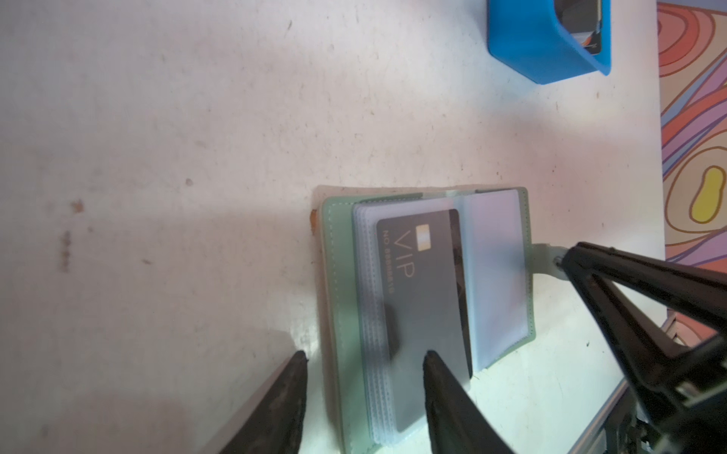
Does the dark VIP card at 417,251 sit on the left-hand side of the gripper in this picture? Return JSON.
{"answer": false}

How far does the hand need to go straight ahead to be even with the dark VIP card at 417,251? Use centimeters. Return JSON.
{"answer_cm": 3.7}

